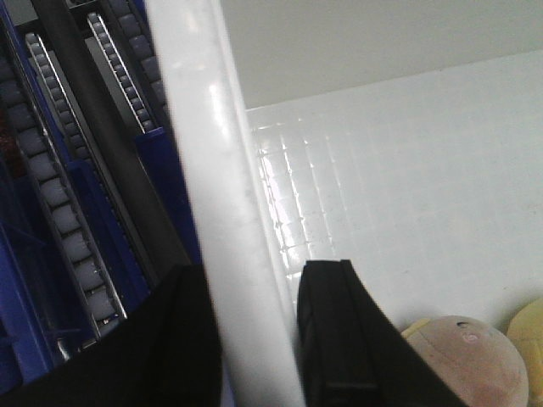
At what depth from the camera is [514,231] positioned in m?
0.332

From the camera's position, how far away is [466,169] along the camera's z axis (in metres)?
0.330

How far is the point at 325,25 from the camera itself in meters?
0.215

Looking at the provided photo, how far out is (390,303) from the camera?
0.313m

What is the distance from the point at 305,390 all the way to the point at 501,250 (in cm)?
30.6

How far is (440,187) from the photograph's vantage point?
12.78 inches

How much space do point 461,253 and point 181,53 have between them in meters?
0.306

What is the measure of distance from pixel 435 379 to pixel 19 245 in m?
0.380

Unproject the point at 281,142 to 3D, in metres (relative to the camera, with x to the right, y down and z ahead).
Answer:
(0.017, -0.031, 0.311)

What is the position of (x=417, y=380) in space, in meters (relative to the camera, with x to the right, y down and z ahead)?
(0.026, 0.032, 0.069)

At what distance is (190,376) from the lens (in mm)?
74

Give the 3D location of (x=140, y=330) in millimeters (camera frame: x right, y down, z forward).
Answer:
(-22, 28, 81)

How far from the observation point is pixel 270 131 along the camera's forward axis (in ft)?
1.019

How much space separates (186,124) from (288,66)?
0.184 m

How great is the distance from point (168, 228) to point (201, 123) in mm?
288

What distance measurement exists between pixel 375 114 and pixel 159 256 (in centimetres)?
19.9

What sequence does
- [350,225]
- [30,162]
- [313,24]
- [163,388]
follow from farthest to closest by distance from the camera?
[30,162] > [350,225] > [313,24] > [163,388]

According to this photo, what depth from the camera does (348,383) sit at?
0.069 m

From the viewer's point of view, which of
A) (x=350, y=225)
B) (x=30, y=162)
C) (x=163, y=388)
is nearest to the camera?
(x=163, y=388)

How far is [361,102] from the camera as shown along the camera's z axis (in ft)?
1.049

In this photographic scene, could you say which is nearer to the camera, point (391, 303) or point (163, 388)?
point (163, 388)

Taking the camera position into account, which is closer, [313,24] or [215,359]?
[215,359]
